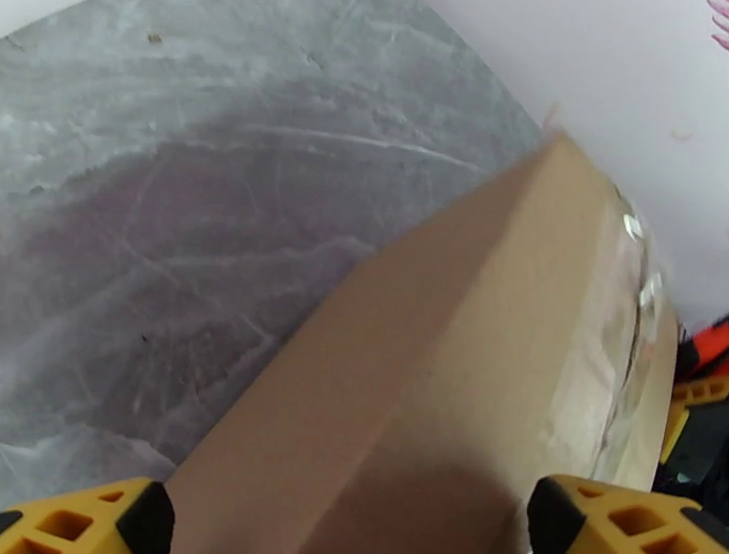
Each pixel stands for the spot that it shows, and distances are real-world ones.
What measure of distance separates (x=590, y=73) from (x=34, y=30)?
62.4 centimetres

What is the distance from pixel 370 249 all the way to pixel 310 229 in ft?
0.151

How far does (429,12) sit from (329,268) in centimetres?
40.4

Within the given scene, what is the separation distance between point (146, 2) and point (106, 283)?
0.257 metres

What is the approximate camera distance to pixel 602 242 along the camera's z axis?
15.5 cm

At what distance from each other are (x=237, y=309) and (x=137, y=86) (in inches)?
7.14

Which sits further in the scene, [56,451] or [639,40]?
[639,40]

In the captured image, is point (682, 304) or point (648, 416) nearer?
point (648, 416)

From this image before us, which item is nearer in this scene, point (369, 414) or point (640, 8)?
point (369, 414)

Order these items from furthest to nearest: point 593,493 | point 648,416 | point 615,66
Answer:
point 615,66 > point 648,416 > point 593,493

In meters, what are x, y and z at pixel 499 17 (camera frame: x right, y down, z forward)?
(0.189, -0.358, 0.521)

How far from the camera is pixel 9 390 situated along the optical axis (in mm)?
175

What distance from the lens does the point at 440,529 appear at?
90 mm

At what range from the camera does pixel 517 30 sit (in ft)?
1.701

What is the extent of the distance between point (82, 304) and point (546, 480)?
0.237 meters

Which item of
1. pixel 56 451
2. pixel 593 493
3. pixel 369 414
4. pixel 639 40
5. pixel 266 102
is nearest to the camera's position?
pixel 593 493

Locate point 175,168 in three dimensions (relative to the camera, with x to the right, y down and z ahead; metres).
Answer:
(-0.122, -0.071, 0.268)

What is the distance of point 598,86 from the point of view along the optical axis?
1.622 ft

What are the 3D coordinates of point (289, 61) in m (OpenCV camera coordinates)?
(-0.063, -0.183, 0.347)

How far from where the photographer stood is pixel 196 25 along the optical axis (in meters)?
0.314

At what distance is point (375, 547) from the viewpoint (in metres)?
0.083

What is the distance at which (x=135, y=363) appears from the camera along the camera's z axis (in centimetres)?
21.9

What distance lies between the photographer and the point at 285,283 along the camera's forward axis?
0.280 meters
